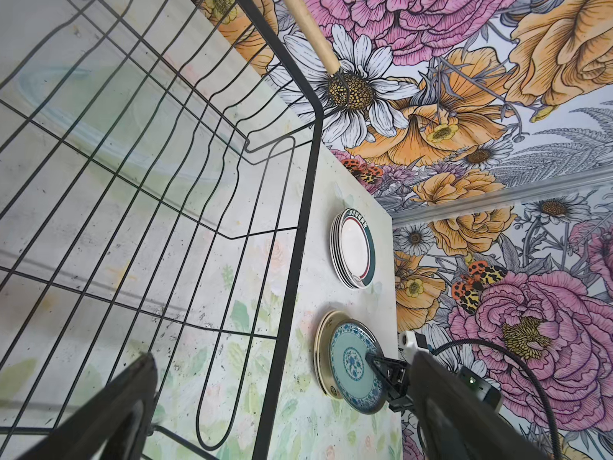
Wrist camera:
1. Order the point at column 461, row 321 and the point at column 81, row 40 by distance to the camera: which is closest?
point at column 81, row 40
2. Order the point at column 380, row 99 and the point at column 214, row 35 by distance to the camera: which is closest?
point at column 214, row 35
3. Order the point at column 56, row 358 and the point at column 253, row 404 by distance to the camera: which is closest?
point at column 56, row 358
